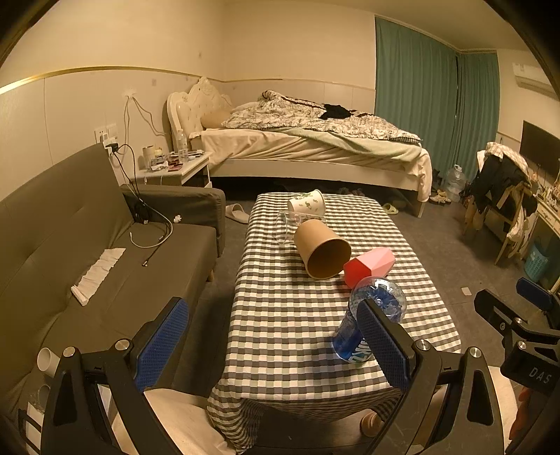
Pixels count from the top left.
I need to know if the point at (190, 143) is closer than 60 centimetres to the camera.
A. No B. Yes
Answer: A
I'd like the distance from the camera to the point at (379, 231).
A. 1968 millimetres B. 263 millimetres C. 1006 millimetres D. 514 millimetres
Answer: D
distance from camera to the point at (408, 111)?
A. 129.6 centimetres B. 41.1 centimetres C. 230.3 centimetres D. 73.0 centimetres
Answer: C
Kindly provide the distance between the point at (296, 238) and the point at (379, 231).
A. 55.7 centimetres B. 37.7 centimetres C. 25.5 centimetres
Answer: C
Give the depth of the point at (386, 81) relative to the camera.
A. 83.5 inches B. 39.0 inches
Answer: A
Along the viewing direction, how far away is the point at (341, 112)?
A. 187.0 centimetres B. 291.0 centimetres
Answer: A
